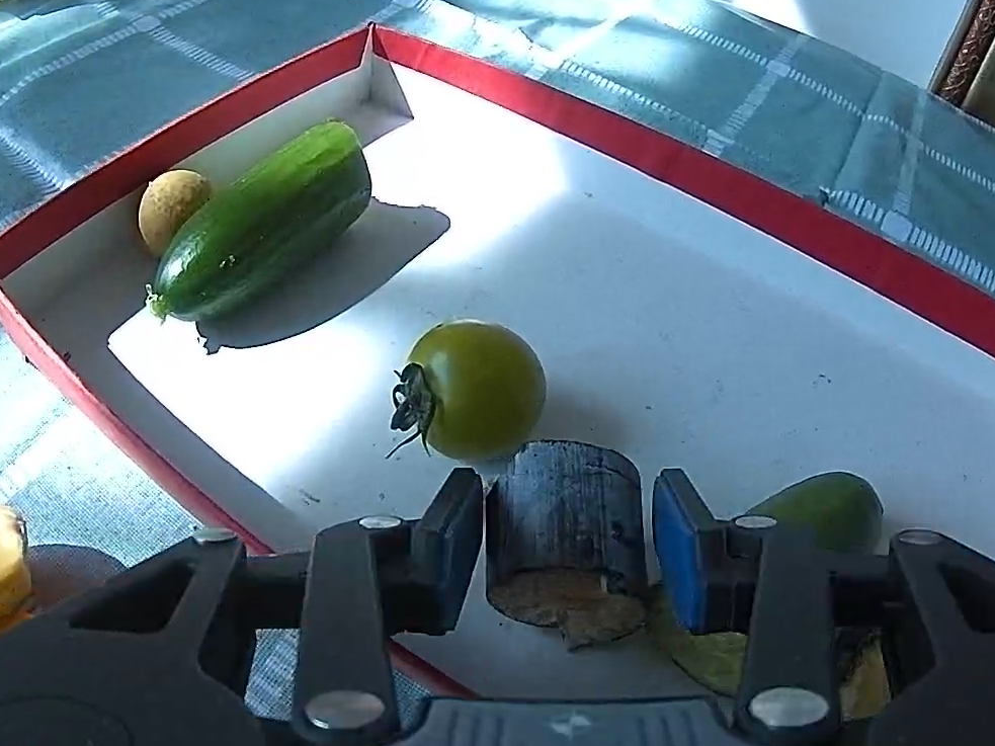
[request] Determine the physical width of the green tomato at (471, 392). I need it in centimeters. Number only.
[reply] 3.3
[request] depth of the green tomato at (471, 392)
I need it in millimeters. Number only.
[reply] 171
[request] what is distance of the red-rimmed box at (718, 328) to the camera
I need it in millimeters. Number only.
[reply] 240
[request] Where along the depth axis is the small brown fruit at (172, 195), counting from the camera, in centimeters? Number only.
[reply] 20.3
